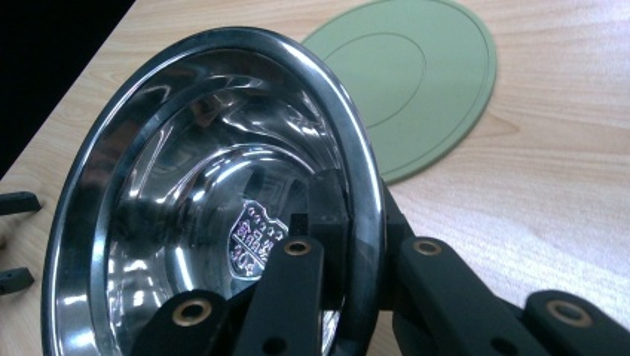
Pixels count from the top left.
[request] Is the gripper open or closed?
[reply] Closed on the bowl's rim.
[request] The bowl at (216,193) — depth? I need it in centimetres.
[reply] It's roughly 16.2 cm from the lens.
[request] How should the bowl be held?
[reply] Grip it firmly by the rim, since its smooth surface could slip.
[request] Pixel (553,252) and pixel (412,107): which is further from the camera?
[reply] Farther: pixel (412,107)
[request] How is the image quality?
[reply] The image is a bit soft and grainy, with bright reflections on the shiny metal.
